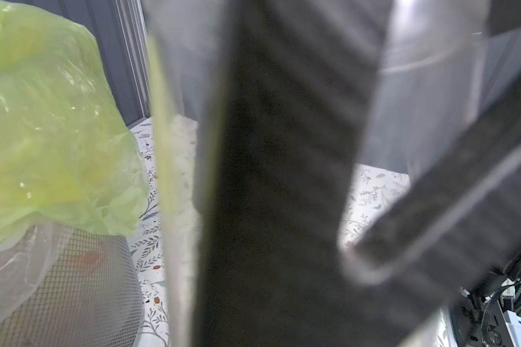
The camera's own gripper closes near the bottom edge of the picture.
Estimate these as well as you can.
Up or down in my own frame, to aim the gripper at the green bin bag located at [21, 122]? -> up
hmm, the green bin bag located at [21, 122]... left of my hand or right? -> left
